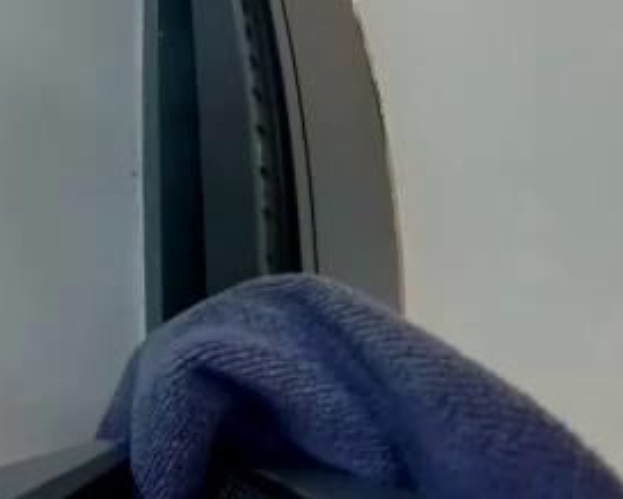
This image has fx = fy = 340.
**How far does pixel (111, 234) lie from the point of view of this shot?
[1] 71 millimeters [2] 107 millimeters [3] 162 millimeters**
[3]

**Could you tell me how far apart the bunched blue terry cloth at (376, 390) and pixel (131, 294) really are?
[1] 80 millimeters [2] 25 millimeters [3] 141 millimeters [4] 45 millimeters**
[3]

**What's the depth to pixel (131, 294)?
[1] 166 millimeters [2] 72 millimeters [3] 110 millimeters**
[1]

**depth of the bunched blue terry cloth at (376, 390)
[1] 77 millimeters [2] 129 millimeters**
[1]

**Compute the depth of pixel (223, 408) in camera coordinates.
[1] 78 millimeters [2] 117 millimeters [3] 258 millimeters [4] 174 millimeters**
[1]

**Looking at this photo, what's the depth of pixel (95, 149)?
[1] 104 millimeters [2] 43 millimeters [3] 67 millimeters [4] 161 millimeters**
[4]

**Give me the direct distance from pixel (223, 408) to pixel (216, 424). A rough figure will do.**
5 millimeters

